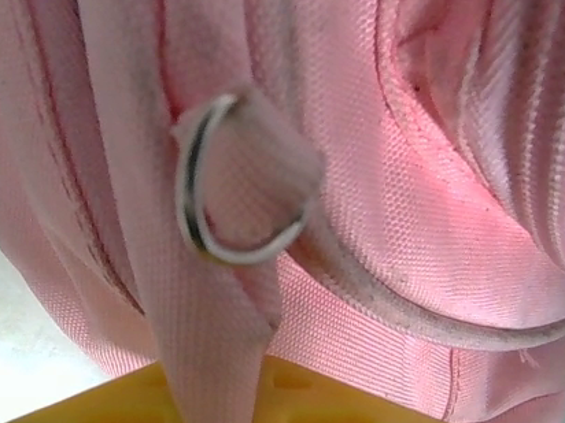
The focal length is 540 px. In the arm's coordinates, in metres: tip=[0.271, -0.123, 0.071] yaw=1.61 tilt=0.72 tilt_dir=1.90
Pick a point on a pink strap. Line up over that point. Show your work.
Pink strap: pixel (205, 329)
Where the gripper would land: (76, 267)
Error right in the image ≈ -0.016 m (measured in the arm's xy plane; from this camera angle, the point appears right of the landing spot)
Error up in the image ≈ 0.023 m (measured in the arm's xy plane; from this camera angle, the point appears below the landing spot)
Image right, in the arm's axes = (cos(yaw), sin(yaw)) = (cos(1.61), sin(1.61)) = (-0.039, 0.999)
Image up, in the arm's axes = (-sin(yaw), cos(yaw)) = (-0.999, -0.039)
Move = error right * image right + error up * image up = -0.016 * (-0.039, 0.999) + 0.023 * (-0.999, -0.039) = (-0.022, -0.017) m
Target = tip + move = (0.271, -0.123) + (-0.022, -0.017) = (0.249, -0.140) m
Length of the move = sqrt((-0.022)^2 + (-0.017)^2) = 0.028 m
Lined up before the move (within 0.02 m)? 0.028 >= 0.02, so no
